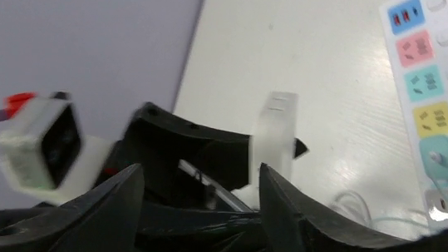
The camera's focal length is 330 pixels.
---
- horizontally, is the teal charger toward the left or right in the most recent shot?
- Right.
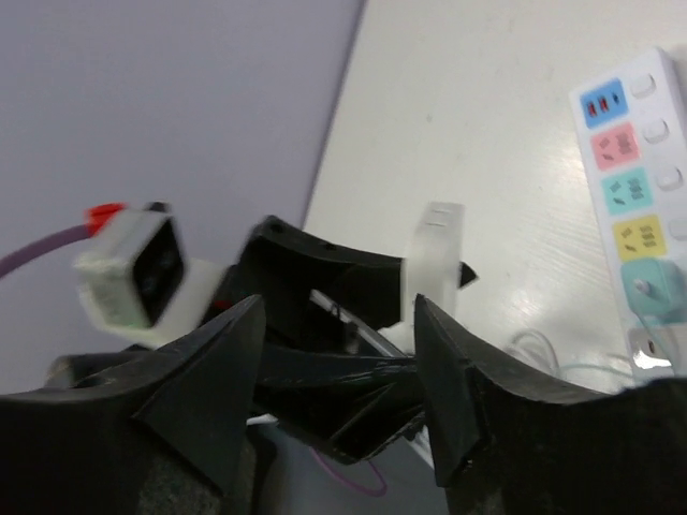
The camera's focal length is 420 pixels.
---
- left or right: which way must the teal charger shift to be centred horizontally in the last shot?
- Left.
